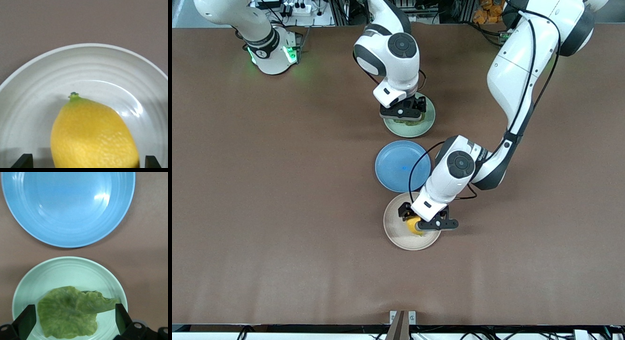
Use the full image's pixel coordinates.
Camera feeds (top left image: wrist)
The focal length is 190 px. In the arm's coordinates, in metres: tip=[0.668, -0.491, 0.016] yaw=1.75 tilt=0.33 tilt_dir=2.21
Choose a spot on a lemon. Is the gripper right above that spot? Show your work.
Lemon: pixel (95, 147)
Spot straight below the gripper: (89, 164)
Error right in the picture ~ -0.007 m (as if seen from straight overhead; perspective puts the point's pixel right of the landing spot)
Error up in the picture ~ 0.025 m
Picture right, in the arm's axes = (cos(yaw), sin(yaw)) = (cos(1.75), sin(1.75)) = (-0.178, 0.984)
Picture up, in the arm's axes = (-sin(yaw), cos(yaw)) = (-0.984, -0.178)
Move = error right * picture right + error up * picture up = -0.007 * (-0.178, 0.984) + 0.025 * (-0.984, -0.178) = (-0.023, -0.011) m
Target = tip + move = (0.668, -0.491) + (-0.023, -0.011) = (0.645, -0.502) m
Distance to move = sqrt((-0.023)**2 + (-0.011)**2) = 0.025 m
Lined up (within 0.02 m)? 0.025 >= 0.02, so no
